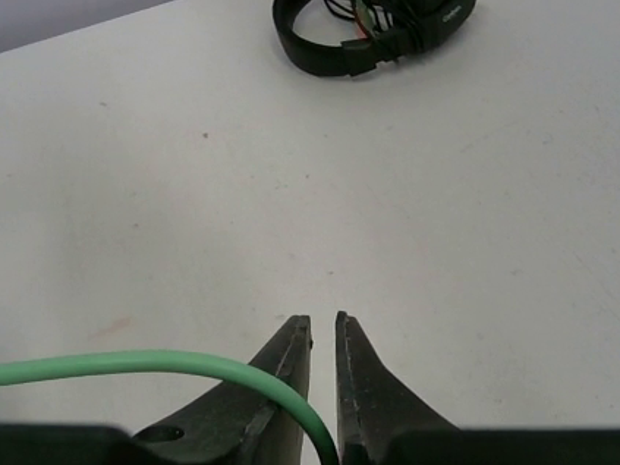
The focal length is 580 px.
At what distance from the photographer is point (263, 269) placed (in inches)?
15.25

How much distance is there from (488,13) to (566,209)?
0.863 ft

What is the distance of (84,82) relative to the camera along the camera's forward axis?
0.575m

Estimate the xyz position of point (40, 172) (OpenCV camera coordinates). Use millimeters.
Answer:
(-223, -49, 492)

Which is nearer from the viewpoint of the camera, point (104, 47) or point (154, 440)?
point (154, 440)

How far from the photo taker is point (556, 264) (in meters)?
0.355

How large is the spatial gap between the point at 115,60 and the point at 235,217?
27.3 centimetres

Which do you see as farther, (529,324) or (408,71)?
(408,71)

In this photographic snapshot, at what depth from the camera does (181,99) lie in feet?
1.750

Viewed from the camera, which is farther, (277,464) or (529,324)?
(529,324)

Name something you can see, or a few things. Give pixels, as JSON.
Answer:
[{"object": "pale green cable", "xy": [97, 368]}]

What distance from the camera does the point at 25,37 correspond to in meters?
0.666

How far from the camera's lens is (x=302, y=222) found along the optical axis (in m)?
0.411

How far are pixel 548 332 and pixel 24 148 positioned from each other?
0.452m

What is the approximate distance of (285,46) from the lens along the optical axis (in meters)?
0.531

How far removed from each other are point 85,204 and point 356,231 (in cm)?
21.4

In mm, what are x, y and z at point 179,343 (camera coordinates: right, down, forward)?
(-80, 69, 357)

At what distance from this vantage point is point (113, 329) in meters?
0.373
